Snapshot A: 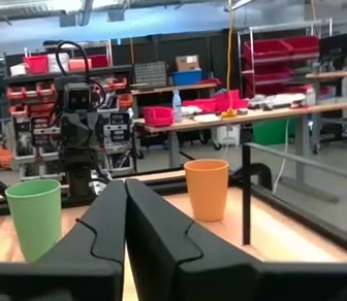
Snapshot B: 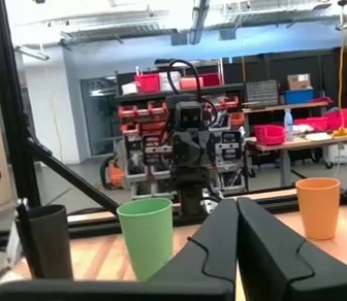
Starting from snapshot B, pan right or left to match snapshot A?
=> right
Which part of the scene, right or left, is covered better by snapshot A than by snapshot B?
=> right
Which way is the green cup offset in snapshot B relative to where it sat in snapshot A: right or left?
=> right
